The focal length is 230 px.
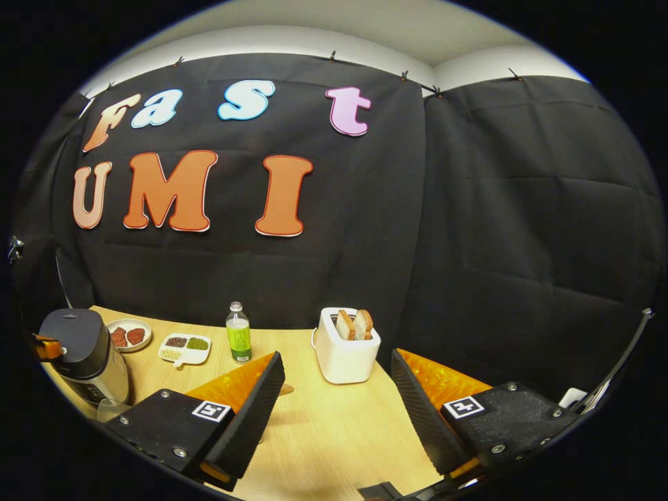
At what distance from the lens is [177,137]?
0.536 meters

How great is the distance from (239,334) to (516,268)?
827mm

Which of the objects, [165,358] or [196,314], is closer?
[165,358]

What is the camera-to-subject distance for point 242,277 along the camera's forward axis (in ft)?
2.422

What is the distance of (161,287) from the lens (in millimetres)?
636

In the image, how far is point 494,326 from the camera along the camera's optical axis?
541 millimetres

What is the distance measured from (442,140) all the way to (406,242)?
0.537 m

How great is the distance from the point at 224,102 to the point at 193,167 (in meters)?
0.302

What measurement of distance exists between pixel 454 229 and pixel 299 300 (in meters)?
0.654

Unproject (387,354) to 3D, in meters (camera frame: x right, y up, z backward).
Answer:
(0.262, -0.569, -0.949)

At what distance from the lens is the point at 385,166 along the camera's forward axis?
0.793 metres

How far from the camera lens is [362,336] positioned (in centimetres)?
46.9

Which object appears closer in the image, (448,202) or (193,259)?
(193,259)

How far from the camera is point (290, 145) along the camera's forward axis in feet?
2.249

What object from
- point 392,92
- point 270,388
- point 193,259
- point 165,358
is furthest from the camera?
point 392,92

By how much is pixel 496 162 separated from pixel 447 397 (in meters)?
0.835

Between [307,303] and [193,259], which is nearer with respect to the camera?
[193,259]

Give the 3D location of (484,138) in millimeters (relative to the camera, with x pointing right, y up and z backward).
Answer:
(565, 482, -594)

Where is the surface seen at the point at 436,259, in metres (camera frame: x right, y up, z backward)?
(0.391, -0.039, -0.785)

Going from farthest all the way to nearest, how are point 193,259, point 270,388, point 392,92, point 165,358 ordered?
1. point 392,92
2. point 193,259
3. point 165,358
4. point 270,388

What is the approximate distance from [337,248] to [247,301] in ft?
1.332

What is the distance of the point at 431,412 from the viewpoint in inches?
2.52

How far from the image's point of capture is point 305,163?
0.713 metres
